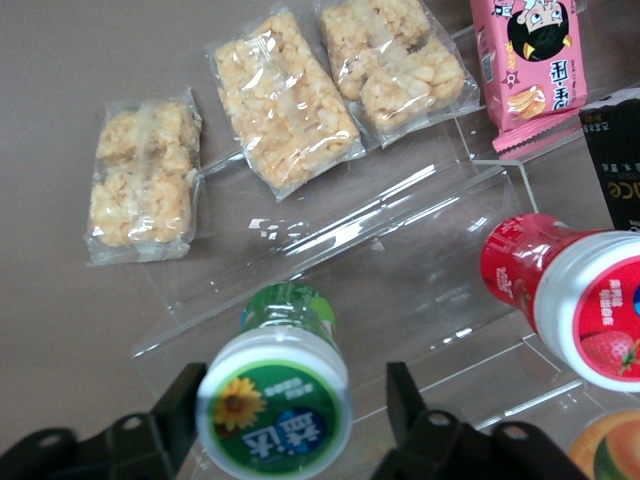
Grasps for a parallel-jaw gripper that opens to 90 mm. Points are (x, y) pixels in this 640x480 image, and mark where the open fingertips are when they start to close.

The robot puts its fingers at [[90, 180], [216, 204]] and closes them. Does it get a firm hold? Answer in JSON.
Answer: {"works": true}

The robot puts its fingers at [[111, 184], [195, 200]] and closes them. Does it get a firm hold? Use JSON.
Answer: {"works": false, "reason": "too_narrow"}

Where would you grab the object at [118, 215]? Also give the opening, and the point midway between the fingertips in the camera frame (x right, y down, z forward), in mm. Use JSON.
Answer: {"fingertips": [[89, 178], [217, 172]], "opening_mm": 88, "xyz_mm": [-116, -44, 261]}

